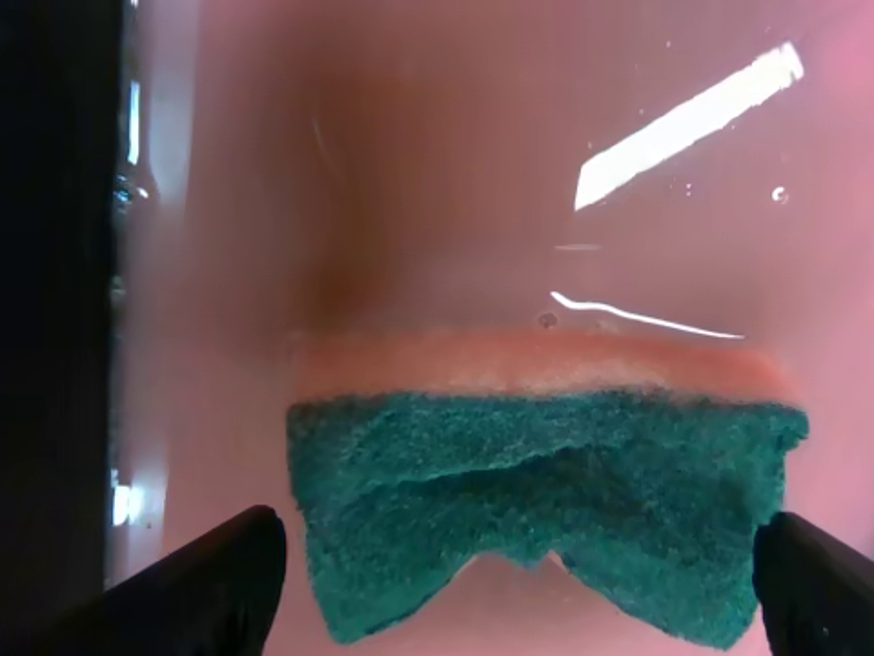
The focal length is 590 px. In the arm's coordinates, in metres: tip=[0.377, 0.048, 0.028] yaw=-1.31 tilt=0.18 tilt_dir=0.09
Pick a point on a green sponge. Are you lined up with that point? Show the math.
Green sponge: at (547, 502)
Going straight down, the gripper lands at: (514, 517)
Error right in the image ≈ 0.006 m
Error up in the image ≈ 0.003 m
Image right, in the arm's axes = (cos(yaw), sin(yaw)) = (cos(-1.31), sin(-1.31)) = (0.258, -0.966)
Image up, in the arm's axes = (-sin(yaw), cos(yaw)) = (0.966, 0.258)
Move = error right · image right + error up · image up = 0.006 · (0.258, -0.966) + 0.003 · (0.966, 0.258) = (0.004, -0.005) m
Target = tip + move = (0.377, 0.048) + (0.004, -0.005) = (0.381, 0.043) m
Distance to move = √(0.004² + (-0.005)²) = 0.006 m
Lined up (within 0.02 m)? 0.006 < 0.02, so yes
